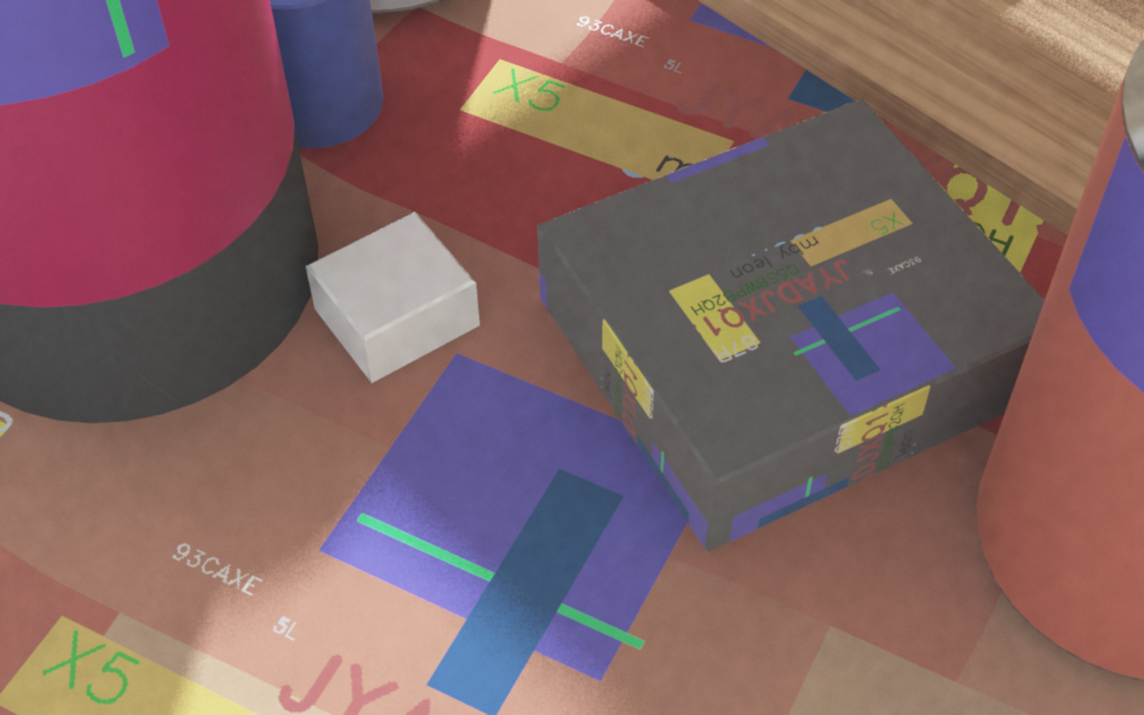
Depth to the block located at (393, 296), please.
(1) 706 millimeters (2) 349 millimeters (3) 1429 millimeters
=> 2
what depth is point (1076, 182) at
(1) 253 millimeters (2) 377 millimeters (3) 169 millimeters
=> 2
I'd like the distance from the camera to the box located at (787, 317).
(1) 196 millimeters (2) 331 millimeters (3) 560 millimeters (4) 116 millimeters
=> 2
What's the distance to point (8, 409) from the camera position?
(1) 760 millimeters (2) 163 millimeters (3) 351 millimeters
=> 3
